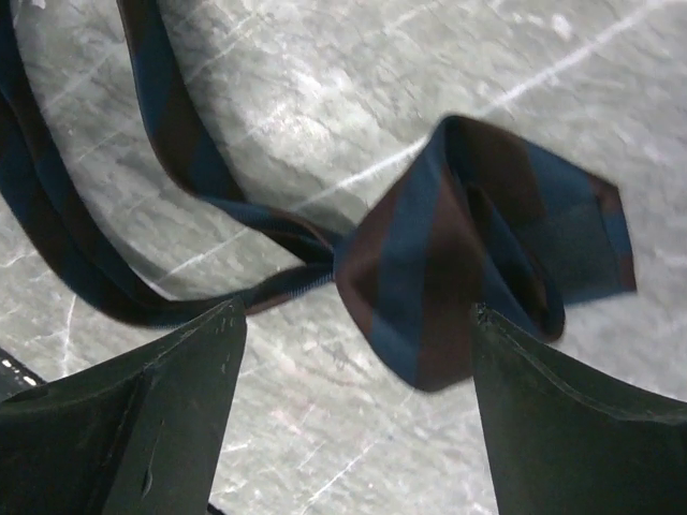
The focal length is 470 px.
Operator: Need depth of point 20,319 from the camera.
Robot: 33.7cm.
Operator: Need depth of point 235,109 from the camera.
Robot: 21.6cm.
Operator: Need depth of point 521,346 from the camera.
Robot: 10.1cm.
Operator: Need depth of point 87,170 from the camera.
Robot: 25.9cm.
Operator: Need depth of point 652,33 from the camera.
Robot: 15.4cm.
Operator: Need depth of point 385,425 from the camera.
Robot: 27.4cm.
